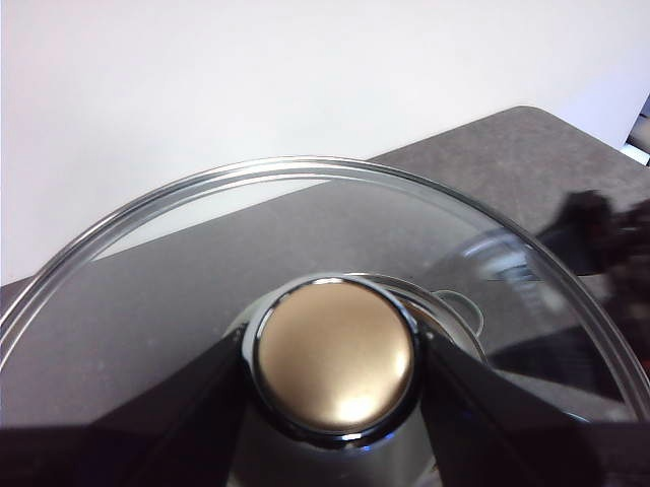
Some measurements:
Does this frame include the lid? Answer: yep
